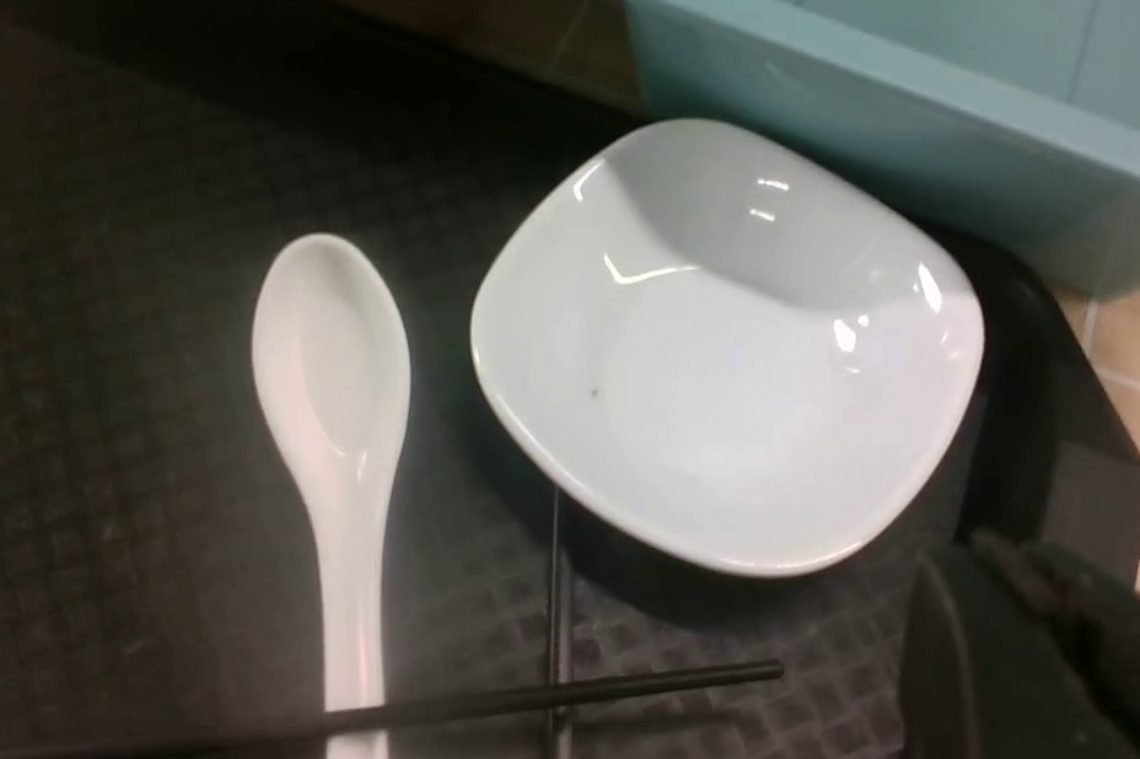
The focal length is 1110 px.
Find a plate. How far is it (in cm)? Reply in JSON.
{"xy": [729, 321], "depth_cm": 33.9}
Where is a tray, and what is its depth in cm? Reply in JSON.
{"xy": [84, 116], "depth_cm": 36.1}
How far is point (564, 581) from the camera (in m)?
0.300
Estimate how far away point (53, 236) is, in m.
0.339
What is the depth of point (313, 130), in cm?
36.6
